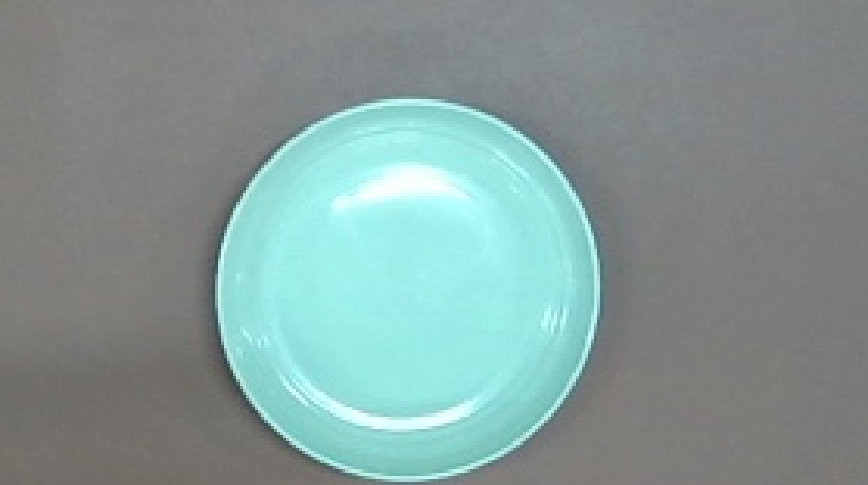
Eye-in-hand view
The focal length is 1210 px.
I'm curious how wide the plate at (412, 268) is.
Approximately 19.7 centimeters.
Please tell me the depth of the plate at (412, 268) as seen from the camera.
Approximately 63.7 centimeters.
